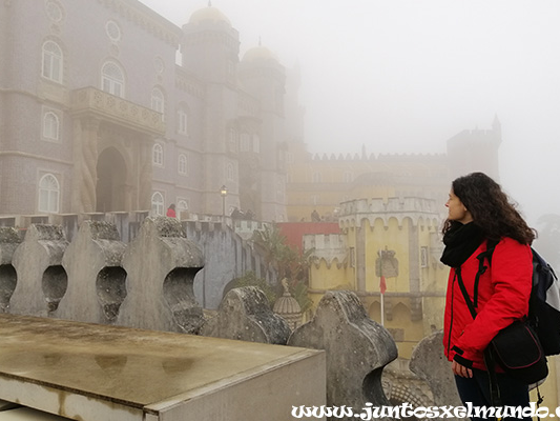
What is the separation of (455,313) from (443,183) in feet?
191

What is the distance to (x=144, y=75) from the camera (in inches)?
1064

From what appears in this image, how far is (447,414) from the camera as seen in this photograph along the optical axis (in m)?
2.29

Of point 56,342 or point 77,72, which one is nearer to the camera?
point 56,342

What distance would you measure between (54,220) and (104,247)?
13.9 metres

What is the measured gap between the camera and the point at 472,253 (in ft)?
7.08

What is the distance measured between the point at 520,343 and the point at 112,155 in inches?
1018

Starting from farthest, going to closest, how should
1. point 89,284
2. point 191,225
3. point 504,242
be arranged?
point 191,225 > point 89,284 > point 504,242

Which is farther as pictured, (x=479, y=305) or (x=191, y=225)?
(x=191, y=225)

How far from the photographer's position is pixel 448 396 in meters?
2.30

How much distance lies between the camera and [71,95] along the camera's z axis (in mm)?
21780

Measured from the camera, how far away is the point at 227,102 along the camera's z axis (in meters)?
35.4

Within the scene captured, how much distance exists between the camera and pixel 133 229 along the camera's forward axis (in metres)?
16.1

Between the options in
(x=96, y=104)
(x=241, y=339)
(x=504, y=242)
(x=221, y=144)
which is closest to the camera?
(x=504, y=242)

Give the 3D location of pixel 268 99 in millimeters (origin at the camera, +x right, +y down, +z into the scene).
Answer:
(-1211, -11435, 44827)

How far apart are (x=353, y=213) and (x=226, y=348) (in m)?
25.4

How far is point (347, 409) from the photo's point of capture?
2.18m

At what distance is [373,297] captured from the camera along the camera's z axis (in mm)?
25397

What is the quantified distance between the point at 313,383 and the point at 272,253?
2177 centimetres

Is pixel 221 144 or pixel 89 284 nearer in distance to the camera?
pixel 89 284

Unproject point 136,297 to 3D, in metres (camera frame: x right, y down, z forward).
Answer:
(-1.05, 0.63, 3.13)

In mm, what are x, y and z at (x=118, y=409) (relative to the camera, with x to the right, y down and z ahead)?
(-510, 627, 1355)

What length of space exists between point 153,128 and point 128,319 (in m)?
23.6
